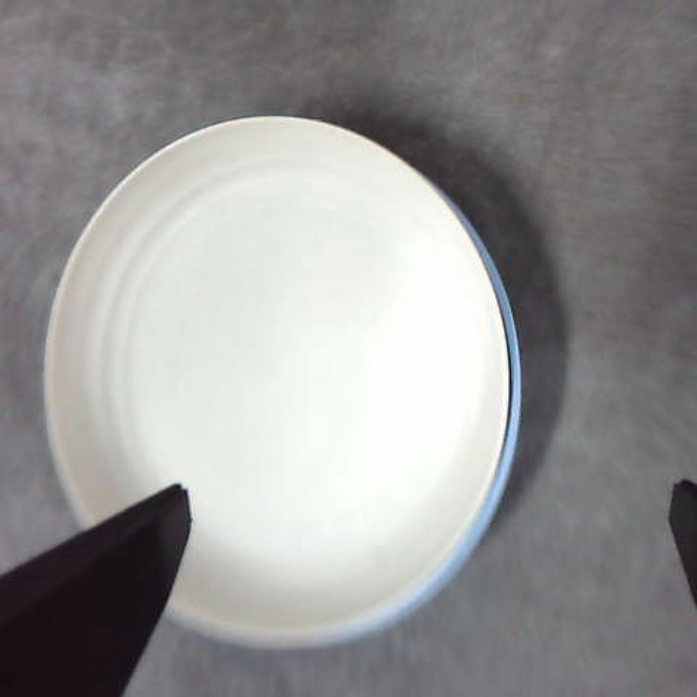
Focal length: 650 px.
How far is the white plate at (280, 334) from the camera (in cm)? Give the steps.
Actual size ≈ 20.1 cm
Edge pixels: (105, 203), (464, 557)
Apparent size = √((464 - 105)² + (557 - 203)²) = 504 px
Distance = focal length × actual size / apparent size = 650 × 20.1 / 504 = 25.9 cm
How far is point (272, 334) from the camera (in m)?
0.28
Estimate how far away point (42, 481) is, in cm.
34.1
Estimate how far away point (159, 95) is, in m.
0.32
